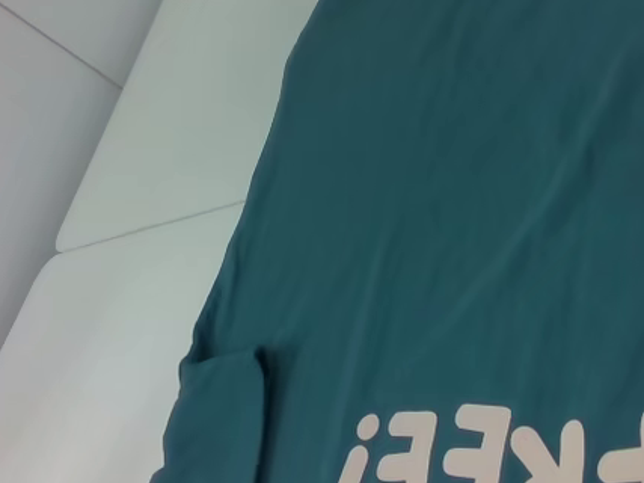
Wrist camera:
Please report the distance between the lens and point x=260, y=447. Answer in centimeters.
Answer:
50.6 centimeters
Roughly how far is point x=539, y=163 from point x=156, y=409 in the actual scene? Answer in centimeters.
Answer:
30.9 centimeters
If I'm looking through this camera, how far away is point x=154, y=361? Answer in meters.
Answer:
0.646 meters
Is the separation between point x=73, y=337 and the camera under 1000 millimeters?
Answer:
yes
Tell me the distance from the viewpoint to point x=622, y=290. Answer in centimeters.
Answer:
38.0 centimeters
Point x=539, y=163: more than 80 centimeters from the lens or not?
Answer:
no
